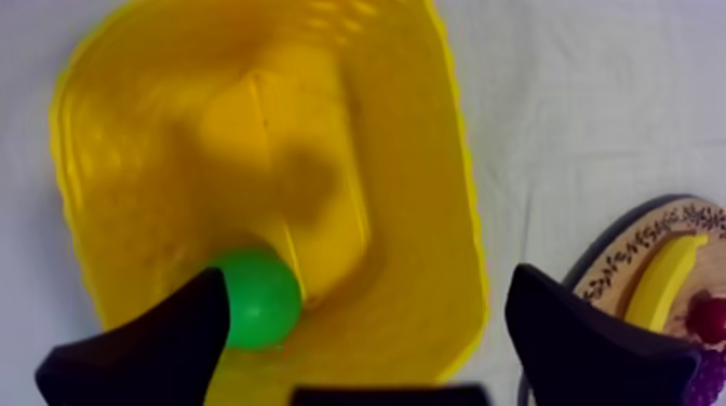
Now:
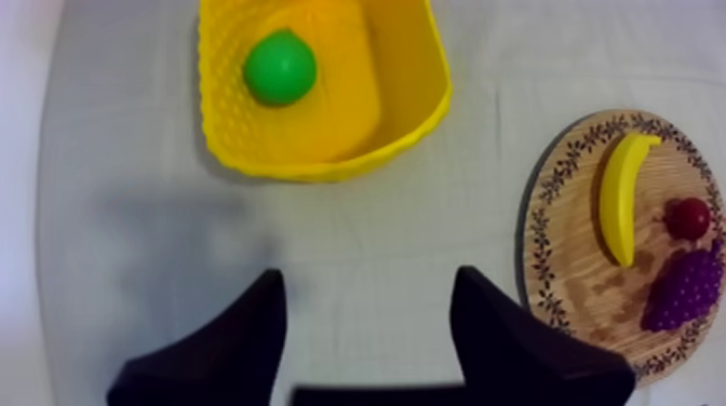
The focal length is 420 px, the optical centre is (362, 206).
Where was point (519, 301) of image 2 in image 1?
out of view
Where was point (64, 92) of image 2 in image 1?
out of view
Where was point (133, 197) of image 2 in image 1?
[65, 345]
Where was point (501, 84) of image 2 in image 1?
[537, 176]
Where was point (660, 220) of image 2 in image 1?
[681, 318]
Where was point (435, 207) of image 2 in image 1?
hidden
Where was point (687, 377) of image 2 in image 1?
out of view
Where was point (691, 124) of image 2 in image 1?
out of view
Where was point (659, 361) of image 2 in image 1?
out of view
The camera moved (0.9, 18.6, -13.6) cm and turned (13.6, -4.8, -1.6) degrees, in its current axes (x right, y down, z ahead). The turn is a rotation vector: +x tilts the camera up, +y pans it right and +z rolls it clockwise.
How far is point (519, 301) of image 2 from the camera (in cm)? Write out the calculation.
Same point in image 1: out of view, so can't triangulate
Estimated depth ≈ 39.7 cm
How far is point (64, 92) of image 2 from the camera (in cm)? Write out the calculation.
Same point in image 1: out of view, so can't triangulate
Estimated depth ≈ 40.3 cm
